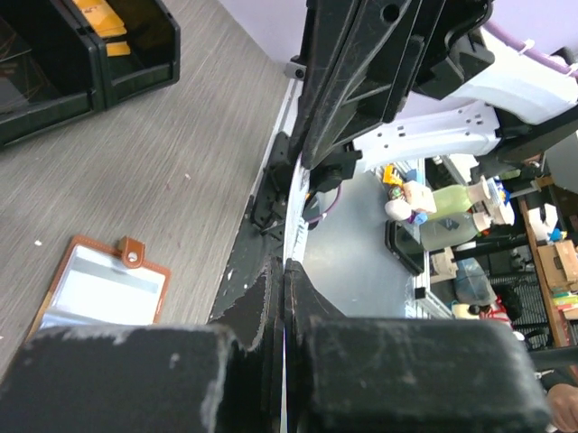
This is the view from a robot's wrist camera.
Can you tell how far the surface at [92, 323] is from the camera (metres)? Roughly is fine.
0.32 m
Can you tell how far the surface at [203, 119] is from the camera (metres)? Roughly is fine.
0.50 m
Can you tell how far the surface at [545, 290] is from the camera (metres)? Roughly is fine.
2.23 m
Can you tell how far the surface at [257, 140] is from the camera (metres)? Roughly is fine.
0.57 m
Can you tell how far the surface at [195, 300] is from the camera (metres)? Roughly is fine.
0.41 m
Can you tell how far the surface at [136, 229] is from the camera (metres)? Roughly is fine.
0.38 m
